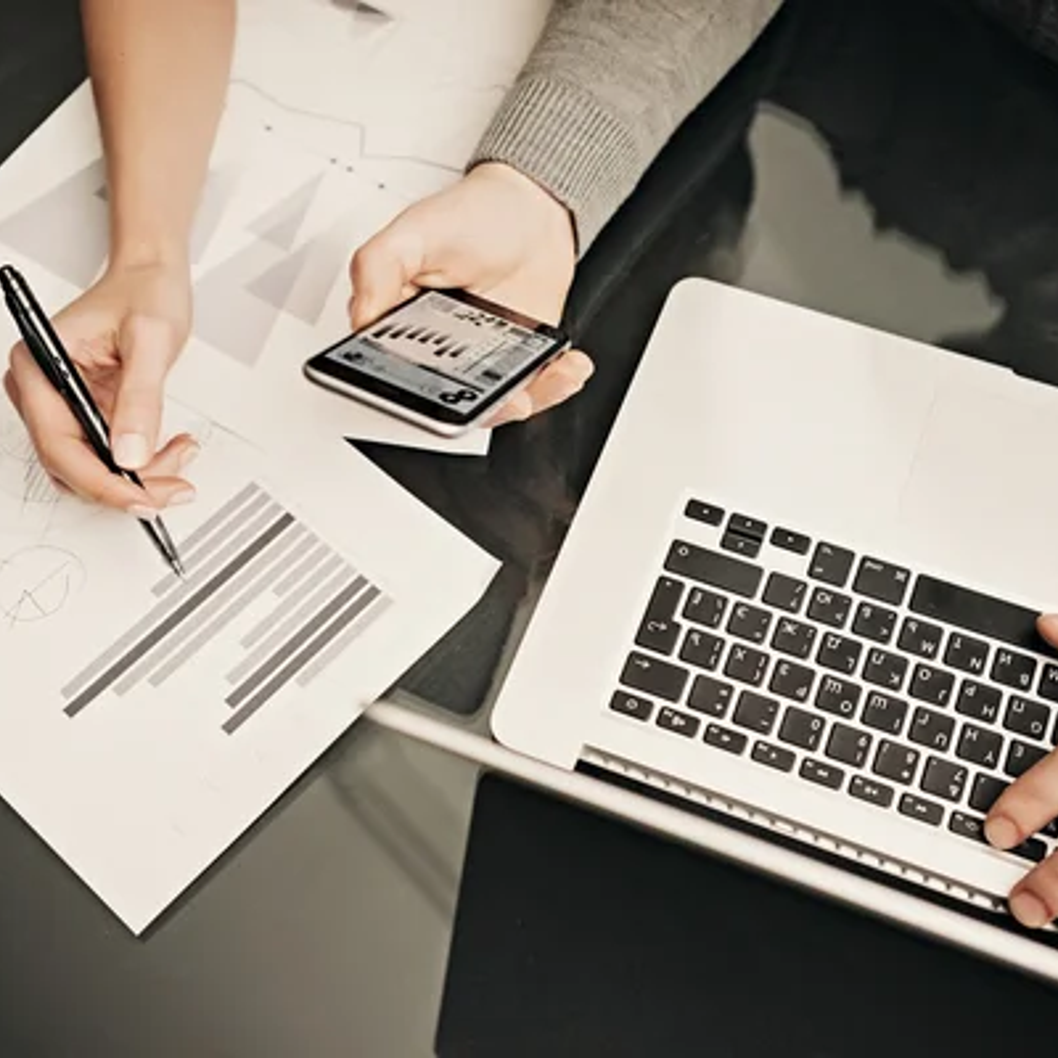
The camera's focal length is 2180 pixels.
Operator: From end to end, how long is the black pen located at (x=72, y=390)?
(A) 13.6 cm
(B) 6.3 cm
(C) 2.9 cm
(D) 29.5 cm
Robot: A
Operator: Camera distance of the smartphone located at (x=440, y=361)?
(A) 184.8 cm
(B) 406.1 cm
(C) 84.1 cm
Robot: C
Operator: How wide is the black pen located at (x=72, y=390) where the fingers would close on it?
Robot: 1.0 cm
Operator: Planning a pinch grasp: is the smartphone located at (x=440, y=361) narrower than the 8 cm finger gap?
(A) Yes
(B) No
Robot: A
